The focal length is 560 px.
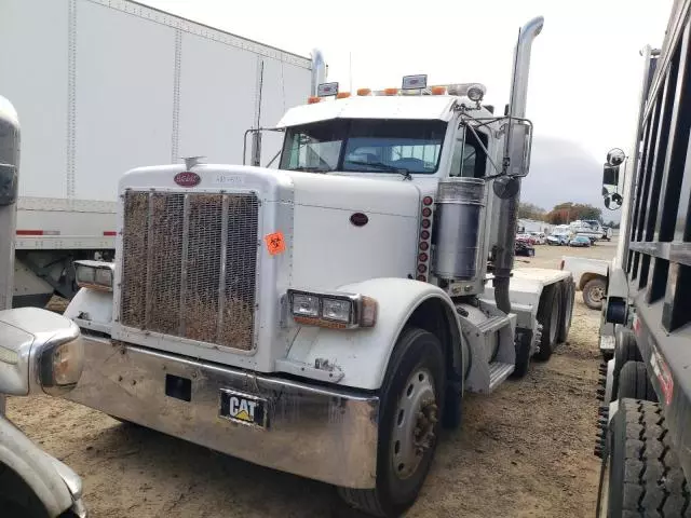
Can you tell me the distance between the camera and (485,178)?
4.55 metres

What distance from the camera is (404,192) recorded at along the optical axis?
160 inches

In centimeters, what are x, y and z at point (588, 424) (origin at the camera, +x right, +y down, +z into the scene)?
(224, 153, 513)

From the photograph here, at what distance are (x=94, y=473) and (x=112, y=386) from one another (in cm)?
65

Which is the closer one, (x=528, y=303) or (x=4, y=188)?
(x=4, y=188)

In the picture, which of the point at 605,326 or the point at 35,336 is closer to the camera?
the point at 35,336

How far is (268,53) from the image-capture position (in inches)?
338

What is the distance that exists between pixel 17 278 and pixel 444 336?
5451 millimetres

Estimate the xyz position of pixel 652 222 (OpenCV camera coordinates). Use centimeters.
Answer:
(181, -21, 328)

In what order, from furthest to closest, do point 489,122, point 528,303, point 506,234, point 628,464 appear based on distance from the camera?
point 528,303, point 506,234, point 489,122, point 628,464

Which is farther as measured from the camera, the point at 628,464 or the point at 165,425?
the point at 165,425

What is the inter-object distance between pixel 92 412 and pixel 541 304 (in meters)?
5.38

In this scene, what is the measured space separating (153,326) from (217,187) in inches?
38.4

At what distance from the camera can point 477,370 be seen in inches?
170

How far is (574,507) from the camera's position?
3594 mm

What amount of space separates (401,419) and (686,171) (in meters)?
1.96

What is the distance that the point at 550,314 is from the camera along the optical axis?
24.5 feet

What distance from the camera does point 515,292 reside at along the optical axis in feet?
21.5

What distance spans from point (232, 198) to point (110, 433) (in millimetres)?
2400

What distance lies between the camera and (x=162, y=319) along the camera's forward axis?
3.39 metres

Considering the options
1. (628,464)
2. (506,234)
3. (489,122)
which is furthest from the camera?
(506,234)

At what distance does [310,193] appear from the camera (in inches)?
129

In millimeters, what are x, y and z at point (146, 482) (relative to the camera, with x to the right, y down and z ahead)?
(-1291, 1451, 3604)
